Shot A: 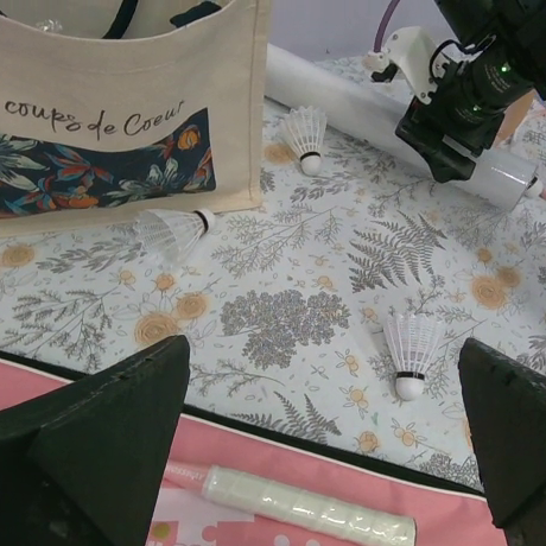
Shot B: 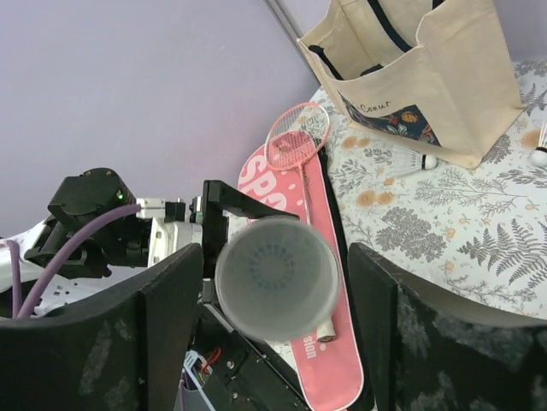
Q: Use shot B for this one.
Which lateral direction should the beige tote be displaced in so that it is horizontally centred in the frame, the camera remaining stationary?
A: left
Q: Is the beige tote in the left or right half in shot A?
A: left
